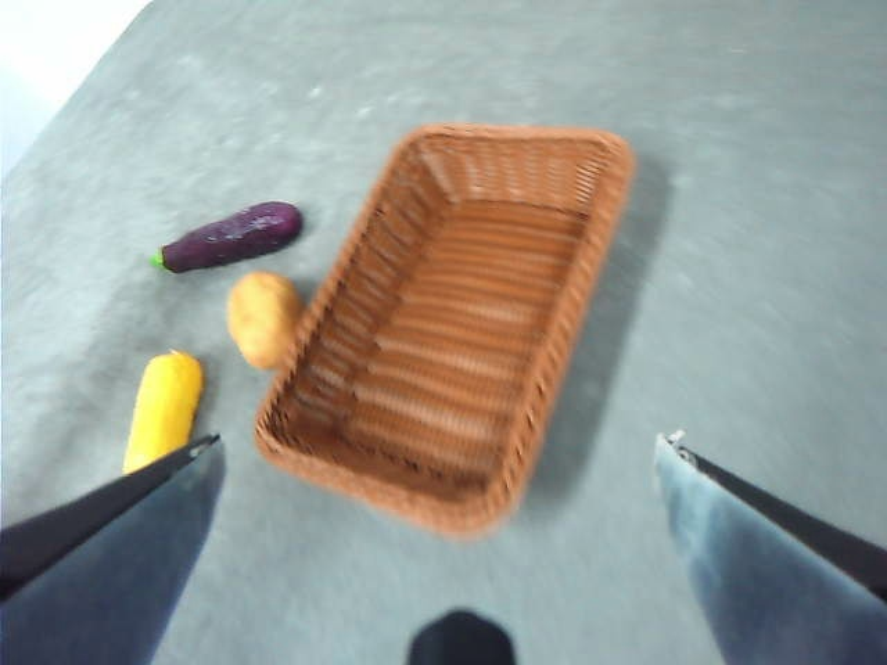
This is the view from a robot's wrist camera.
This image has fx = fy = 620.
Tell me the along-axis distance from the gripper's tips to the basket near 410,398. 29.4 centimeters more.
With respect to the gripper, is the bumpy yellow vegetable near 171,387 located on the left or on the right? The answer is left.
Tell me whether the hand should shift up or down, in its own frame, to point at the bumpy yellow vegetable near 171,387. Move the gripper down.
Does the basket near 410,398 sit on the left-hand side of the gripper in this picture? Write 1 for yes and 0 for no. 1
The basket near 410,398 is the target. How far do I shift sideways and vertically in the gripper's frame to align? Move 3.1 centimeters to the left and 14.0 centimeters down.
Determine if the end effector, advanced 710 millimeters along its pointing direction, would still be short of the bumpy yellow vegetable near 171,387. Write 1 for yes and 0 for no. 0
